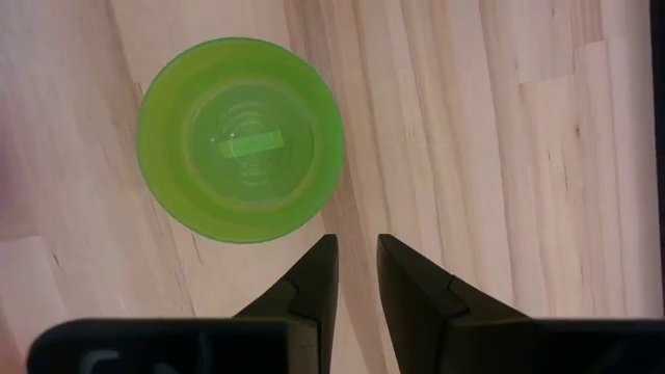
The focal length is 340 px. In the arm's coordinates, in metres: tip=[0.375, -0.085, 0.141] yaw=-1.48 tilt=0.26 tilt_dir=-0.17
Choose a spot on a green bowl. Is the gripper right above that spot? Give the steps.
Green bowl: pixel (239, 140)
Spot straight below the gripper: (330, 193)
Offset right in the image ~ -0.065 m
Offset up in the image ~ 0.039 m
Image right, in the arm's axes = (cos(yaw), sin(yaw)) = (cos(-1.48), sin(-1.48)) = (0.091, -0.996)
Image up, in the arm's axes = (-sin(yaw), cos(yaw)) = (0.996, 0.091)
Move = offset right * image right + offset up * image up = -0.065 * (0.091, -0.996) + 0.039 * (0.996, 0.091) = (0.033, 0.068) m
New position = tip + move = (0.375, -0.085) + (0.033, 0.068) = (0.408, -0.017) m
Length of the move = sqrt(0.033**2 + 0.068**2) = 0.076 m
Lined up (within 0.02 m)? 0.076 >= 0.02, so no
